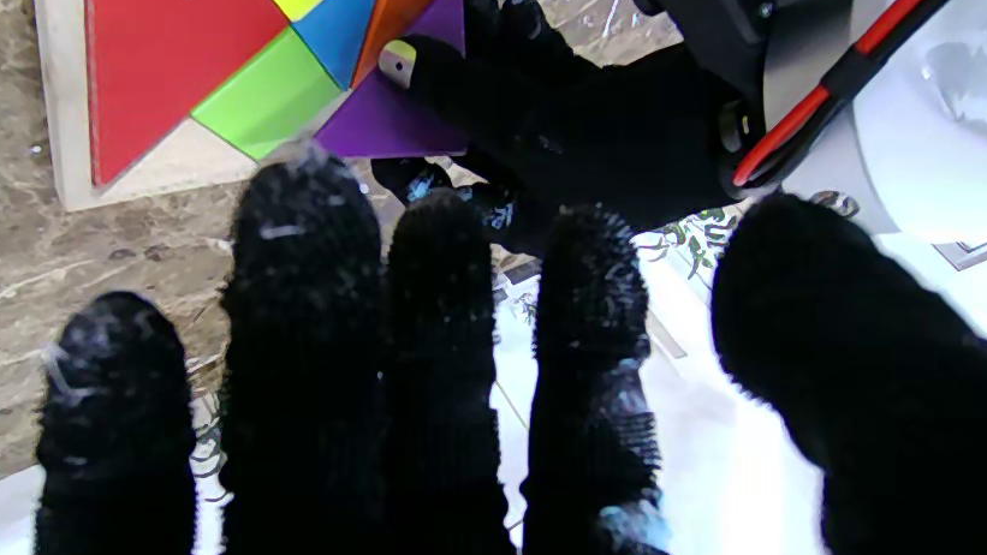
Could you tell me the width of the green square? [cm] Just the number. 4.9
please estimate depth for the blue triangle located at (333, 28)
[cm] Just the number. 24.2
